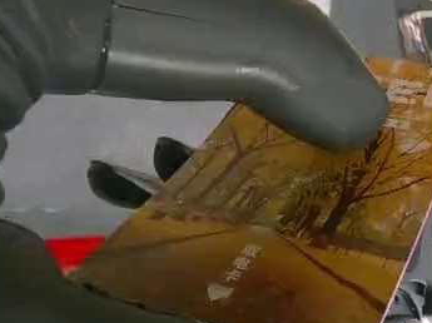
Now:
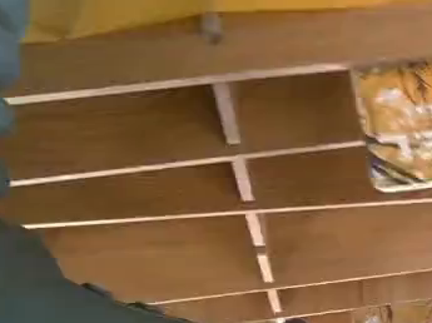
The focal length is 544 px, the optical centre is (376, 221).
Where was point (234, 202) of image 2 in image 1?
out of view
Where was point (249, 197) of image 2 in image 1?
out of view
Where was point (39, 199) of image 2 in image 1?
out of view
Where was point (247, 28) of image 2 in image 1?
out of view
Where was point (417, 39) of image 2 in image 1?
out of view
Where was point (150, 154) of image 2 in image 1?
out of view
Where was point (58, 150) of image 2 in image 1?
out of view
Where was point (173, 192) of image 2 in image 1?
out of view
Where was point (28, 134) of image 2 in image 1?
out of view
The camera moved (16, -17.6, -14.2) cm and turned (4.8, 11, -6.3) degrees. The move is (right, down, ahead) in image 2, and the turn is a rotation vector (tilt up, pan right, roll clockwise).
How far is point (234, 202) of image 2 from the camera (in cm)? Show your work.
Same point in image 1: out of view, so can't triangulate
Depth by eye ≈ 17.2 cm
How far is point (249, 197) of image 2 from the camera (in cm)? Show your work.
Same point in image 1: out of view, so can't triangulate
Depth by eye ≈ 17.1 cm
